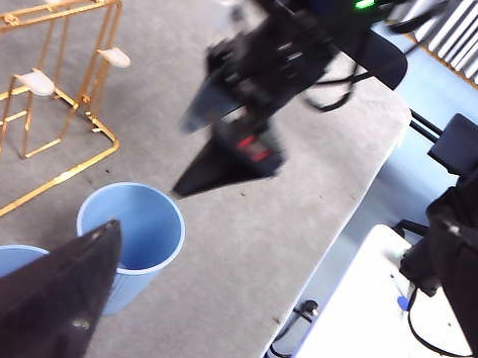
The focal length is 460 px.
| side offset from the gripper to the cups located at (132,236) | Left by 13.3 cm |
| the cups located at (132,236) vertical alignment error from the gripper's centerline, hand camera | Down by 16.1 cm |
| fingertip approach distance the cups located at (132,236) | 25.4 cm |
